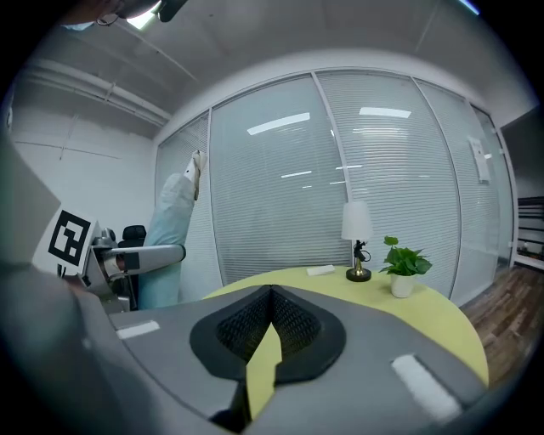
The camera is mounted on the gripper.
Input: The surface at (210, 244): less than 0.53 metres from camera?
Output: no
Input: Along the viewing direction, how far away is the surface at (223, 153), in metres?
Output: Maybe 1.052 metres.
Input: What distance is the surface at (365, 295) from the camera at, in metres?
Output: That's 0.400 metres.
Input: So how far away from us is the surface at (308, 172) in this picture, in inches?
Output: About 33.3 inches.
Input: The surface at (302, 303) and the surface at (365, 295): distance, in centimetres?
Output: Best guess: 53.8 centimetres.
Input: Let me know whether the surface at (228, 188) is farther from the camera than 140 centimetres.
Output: no
